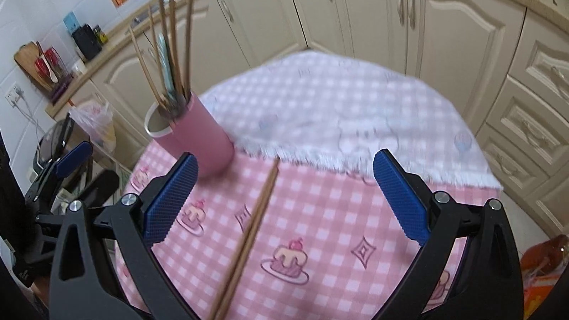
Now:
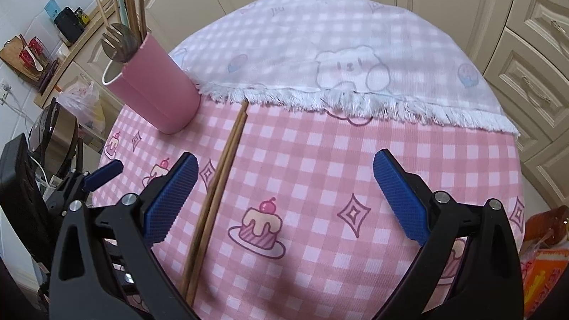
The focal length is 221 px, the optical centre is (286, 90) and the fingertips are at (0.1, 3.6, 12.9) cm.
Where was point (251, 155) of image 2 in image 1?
[283, 204]
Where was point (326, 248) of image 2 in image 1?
[341, 276]
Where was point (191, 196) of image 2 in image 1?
[226, 233]
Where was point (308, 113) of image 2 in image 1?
[331, 173]
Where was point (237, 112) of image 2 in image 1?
[270, 167]
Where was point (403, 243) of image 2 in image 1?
[399, 272]
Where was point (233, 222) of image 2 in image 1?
[265, 256]
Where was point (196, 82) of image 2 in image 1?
[230, 135]
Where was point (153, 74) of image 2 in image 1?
[197, 131]
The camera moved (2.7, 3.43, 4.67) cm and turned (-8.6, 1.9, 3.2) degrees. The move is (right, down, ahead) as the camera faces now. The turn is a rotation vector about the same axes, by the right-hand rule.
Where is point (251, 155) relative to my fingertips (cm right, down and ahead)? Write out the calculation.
Same point in image 1: (283, 204)
Lens distortion: small
With the camera's turn undone = (283, 204) rotated by (8.6, -1.9, -3.2) degrees = (281, 165)
Disparity in x = 281 − 251 = 30 px
Pixels from centre = 281 − 286 = -5 px
Depth = (focal length × move right − pixels from centre × move ahead) ÷ disparity = (221 × 2.7 − (-5) × 4.67) ÷ 30 = (596.7 − (-23.35)) ÷ 30 = 620.05 ÷ 30 = 20.7 cm
Right of the camera ≈ -3.4 cm
Down from the camera ≈ 6.3 cm
Offset = (right, down, depth) − fingertips = (-3.4, 6.3, 20.7) − (0.1, 3.6, 12.9) = (-3.5, 2.7, 7.8) cm
If I closed now, would that point be between the fingertips? no
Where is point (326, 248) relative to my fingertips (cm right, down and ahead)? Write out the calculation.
Same point in image 1: (341, 276)
Lens distortion: too large to triangulate
Estimated depth ≈ 13.3 cm
Right of the camera ≈ 3.0 cm
Down from the camera ≈ 12.0 cm
Offset = (right, down, depth) − fingertips = (3.0, 12.0, 13.3) − (0.1, 3.6, 12.9) = (2.9, 8.4, 0.4) cm
If I closed now, would that point be between the fingertips? no
